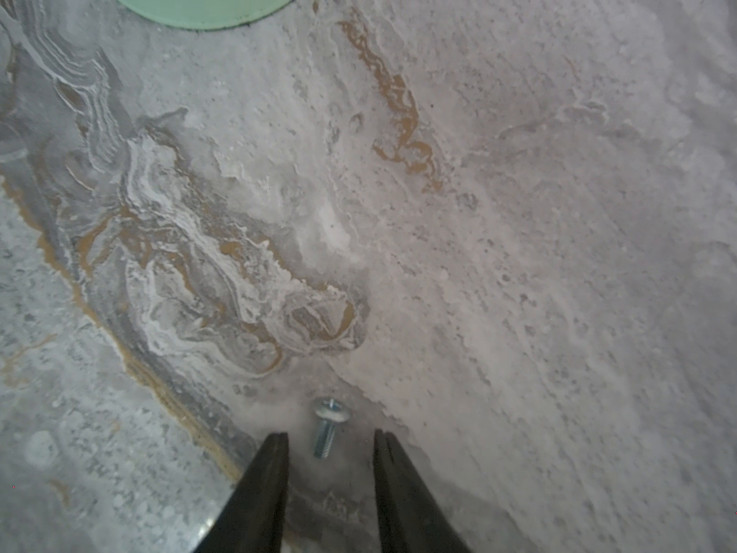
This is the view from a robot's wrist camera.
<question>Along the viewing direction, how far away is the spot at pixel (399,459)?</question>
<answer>It's about 8.1 cm away.</answer>
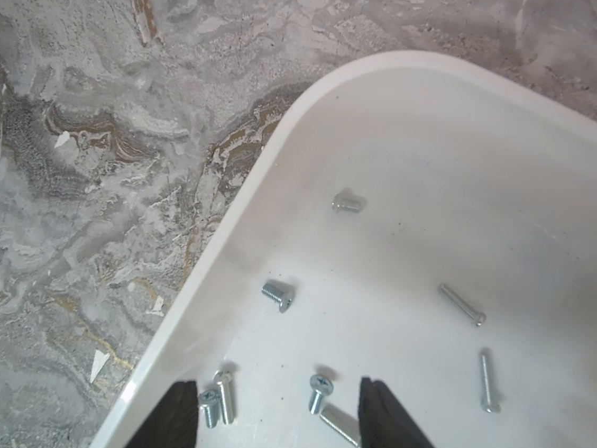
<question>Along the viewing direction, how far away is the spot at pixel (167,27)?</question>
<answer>It's about 21.4 cm away.</answer>
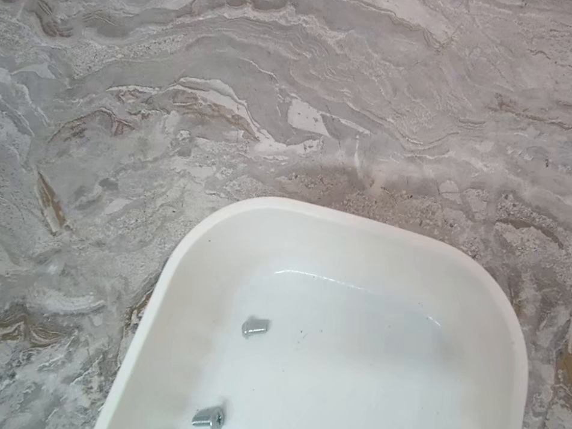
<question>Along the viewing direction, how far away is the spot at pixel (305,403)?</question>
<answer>It's about 22.3 cm away.</answer>
